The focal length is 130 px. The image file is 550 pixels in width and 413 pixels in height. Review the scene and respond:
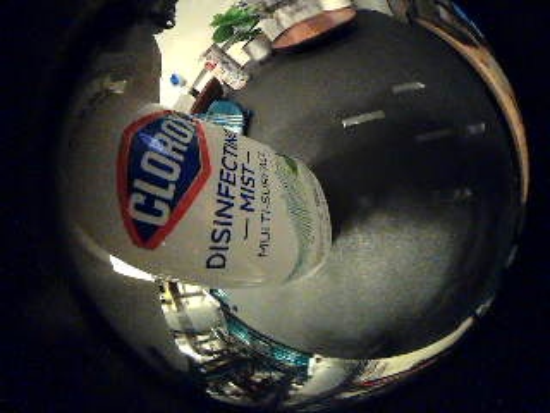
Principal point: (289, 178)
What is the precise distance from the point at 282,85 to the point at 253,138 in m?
0.14

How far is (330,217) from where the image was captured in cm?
12.6

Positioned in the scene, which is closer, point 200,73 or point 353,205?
point 353,205

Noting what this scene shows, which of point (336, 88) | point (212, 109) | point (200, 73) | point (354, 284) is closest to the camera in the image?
point (354, 284)

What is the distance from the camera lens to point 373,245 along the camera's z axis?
0.319 ft

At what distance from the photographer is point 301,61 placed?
240mm

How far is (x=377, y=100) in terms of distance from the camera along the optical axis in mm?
128

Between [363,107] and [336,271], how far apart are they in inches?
7.45

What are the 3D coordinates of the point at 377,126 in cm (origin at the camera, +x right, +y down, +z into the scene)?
(9.5, -5.3, 12.3)

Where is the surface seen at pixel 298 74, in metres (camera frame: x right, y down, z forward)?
(0.012, -0.206, 0.228)

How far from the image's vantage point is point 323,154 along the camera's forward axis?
0.15m

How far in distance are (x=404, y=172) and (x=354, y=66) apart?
0.19m

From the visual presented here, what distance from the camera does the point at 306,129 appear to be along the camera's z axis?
17.4cm

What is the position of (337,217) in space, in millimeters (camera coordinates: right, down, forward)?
(46, 45, 123)

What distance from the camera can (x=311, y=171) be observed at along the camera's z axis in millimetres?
153

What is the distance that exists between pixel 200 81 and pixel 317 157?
958 millimetres

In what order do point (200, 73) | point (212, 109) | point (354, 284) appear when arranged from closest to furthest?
point (354, 284) < point (212, 109) < point (200, 73)

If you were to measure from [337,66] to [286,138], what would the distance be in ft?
0.54

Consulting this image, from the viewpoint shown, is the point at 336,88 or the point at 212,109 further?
the point at 212,109

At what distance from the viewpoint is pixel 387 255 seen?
87mm

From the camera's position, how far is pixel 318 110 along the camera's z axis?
0.17 meters

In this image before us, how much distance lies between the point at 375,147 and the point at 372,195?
5.1cm
